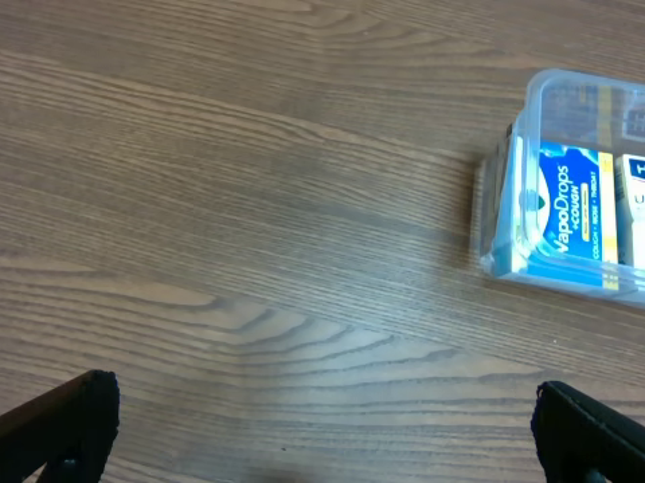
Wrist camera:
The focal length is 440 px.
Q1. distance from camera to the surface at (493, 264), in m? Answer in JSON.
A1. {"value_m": 0.323}

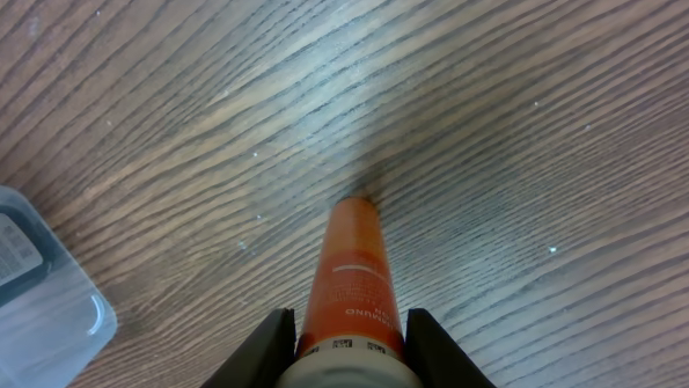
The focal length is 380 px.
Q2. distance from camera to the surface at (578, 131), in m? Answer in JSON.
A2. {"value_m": 0.178}

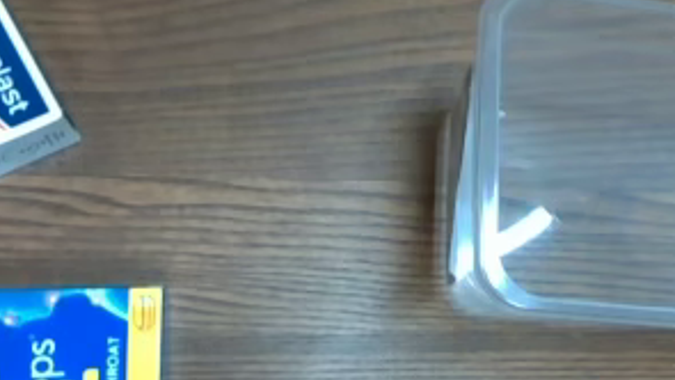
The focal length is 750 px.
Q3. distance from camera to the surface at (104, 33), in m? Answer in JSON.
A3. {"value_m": 0.371}

